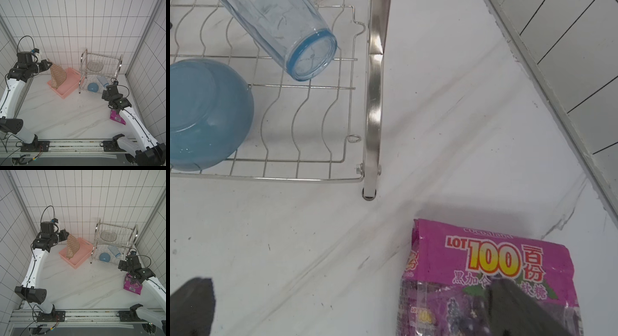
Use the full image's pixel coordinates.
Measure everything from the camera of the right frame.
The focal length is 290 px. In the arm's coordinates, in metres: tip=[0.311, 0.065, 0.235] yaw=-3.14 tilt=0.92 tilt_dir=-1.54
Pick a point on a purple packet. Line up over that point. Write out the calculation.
Purple packet: pixel (484, 258)
Going straight down, the gripper lands at: (362, 285)
Offset right in the image ≈ 0.104 m
Offset up in the image ≈ 0.021 m
Image right, in the arm's axes = (cos(yaw), sin(yaw)) = (cos(-3.14), sin(-3.14)) = (-1.000, -0.002)
Image up, in the arm's axes = (-sin(yaw), cos(yaw)) = (0.002, -1.000)
Move = offset right × image right + offset up × image up = 0.104 × (-1.000, -0.002) + 0.021 × (0.002, -1.000) = (-0.104, -0.021) m
New position = tip + move = (0.311, 0.065) + (-0.104, -0.021) = (0.207, 0.044) m
Length of the move = √((-0.104)² + (-0.021)²) = 0.106 m
Lined up to begin with (within 0.02 m)? 0.106 ≥ 0.02, so no
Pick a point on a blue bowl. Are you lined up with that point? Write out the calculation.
Blue bowl: pixel (195, 113)
Going straight down, the gripper lands at: (362, 285)
Offset right in the image ≈ -0.153 m
Offset up in the image ≈ 0.131 m
Image right, in the arm's axes = (cos(yaw), sin(yaw)) = (cos(-3.14), sin(-3.14)) = (-1.000, -0.002)
Image up, in the arm's axes = (-sin(yaw), cos(yaw)) = (0.002, -1.000)
Move = offset right × image right + offset up × image up = -0.153 × (-1.000, -0.002) + 0.131 × (0.002, -1.000) = (0.153, -0.131) m
New position = tip + move = (0.311, 0.065) + (0.153, -0.131) = (0.464, -0.066) m
Length of the move = √(0.153² + (-0.131)²) = 0.201 m
Lined up (within 0.02 m)? 0.201 ≥ 0.02, so no
